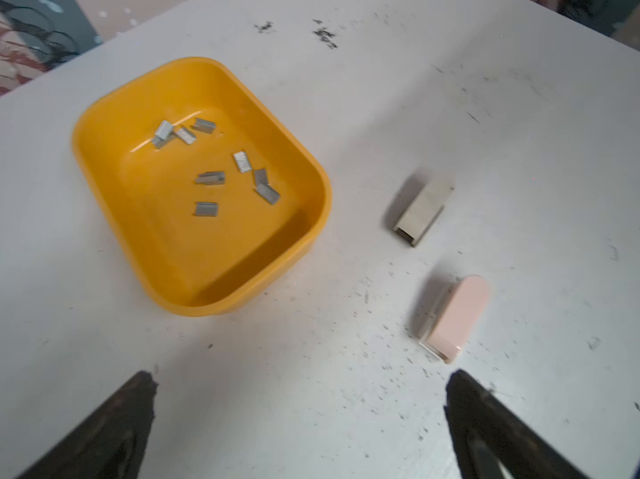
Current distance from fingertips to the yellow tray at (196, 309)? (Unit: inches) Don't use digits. five inches
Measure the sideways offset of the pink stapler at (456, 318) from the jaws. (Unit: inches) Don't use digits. right: five inches
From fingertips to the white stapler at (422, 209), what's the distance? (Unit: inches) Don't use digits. nine inches
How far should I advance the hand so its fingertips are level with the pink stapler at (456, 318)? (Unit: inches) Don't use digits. four inches
